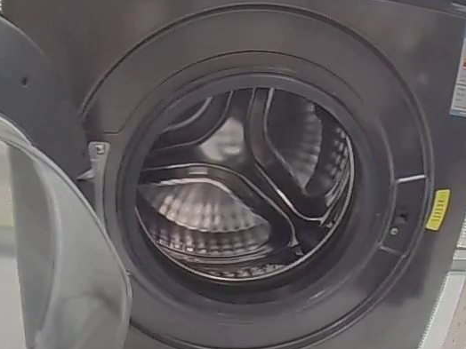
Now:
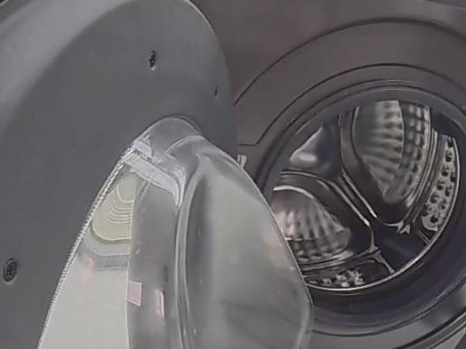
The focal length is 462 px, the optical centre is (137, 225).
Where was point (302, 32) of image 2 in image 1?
[156, 22]
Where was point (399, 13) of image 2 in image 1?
out of view
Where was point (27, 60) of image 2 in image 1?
out of view
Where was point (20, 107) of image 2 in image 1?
out of view
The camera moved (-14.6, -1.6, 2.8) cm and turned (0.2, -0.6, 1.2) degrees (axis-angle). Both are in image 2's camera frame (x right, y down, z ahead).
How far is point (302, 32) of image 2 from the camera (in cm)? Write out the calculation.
Same point in image 1: (156, 22)
Lens distortion: too large to triangulate
Estimated depth ≈ 42.9 cm
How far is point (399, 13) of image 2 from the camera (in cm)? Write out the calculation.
Same point in image 1: out of view, so can't triangulate
Estimated depth ≈ 40.8 cm
